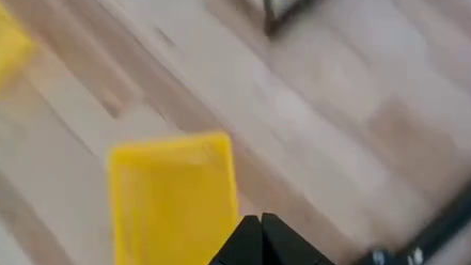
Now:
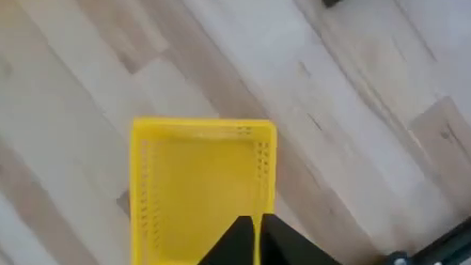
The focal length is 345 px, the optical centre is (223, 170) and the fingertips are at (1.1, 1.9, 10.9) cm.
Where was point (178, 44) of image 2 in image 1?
[155, 92]
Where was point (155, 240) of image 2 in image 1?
[141, 262]
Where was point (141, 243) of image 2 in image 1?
[125, 262]
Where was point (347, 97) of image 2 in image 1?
[304, 112]
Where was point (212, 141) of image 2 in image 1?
[182, 165]
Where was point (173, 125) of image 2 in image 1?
[147, 152]
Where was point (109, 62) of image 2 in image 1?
[98, 113]
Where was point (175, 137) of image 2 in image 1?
[151, 165]
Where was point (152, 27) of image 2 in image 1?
[132, 82]
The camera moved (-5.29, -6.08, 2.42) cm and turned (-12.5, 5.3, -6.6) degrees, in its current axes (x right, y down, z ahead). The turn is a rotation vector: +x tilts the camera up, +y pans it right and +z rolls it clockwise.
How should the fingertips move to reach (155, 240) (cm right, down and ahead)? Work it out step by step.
In image 1: (141, 262)
Lens distortion: small
Without the rotation = (141, 262) rotated by (12.5, -5.3, 6.6) degrees = (104, 174)
Parallax in y = 174 - 240 = -66 px
Pixels from centre = 174 - 170 = 4 px
Depth = (focal length * move down - pixels from centre * move ahead) / parallax = (345 * (-6.08) - 4 * 2.42) / (-66) = (-2097.6 - 9.68) / (-66) = -2107.28 / (-66) = 31.9 cm
Right of the camera = (x - centre x) * depth / focal length = (155 - 223) * 31.9 / 345 = -6.3 cm
Down from the camera = (y - centre y) * depth / focal length = (240 - 170) * 31.9 / 345 = 6.5 cm
Offset = (right, down, depth) - fingertips = (-6.3, 6.5, 31.9) - (1.1, 1.9, 10.9) = (-7.4, 4.6, 21.0) cm
Between the fingers? no
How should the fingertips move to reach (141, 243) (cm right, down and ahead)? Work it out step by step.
In image 1: (125, 262)
Lens distortion: small
Without the rotation = (125, 262) rotated by (12.5, -5.3, 6.6) degrees = (87, 173)
Parallax in y = 173 - 243 = -70 px
Pixels from centre = 173 - 170 = 3 px
Depth = (focal length * move down - pixels from centre * move ahead) / parallax = (345 * (-6.08) - 3 * 2.42) / (-70) = (-2097.6 - 7.26) / (-70) = -2104.86 / (-70) = 30.1 cm
Right of the camera = (x - centre x) * depth / focal length = (141 - 223) * 30.1 / 345 = -7.2 cm
Down from the camera = (y - centre y) * depth / focal length = (243 - 170) * 30.1 / 345 = 6.4 cm
Offset = (right, down, depth) - fingertips = (-7.2, 6.4, 30.1) - (1.1, 1.9, 10.9) = (-8.3, 4.5, 19.2) cm
Between the fingers? no
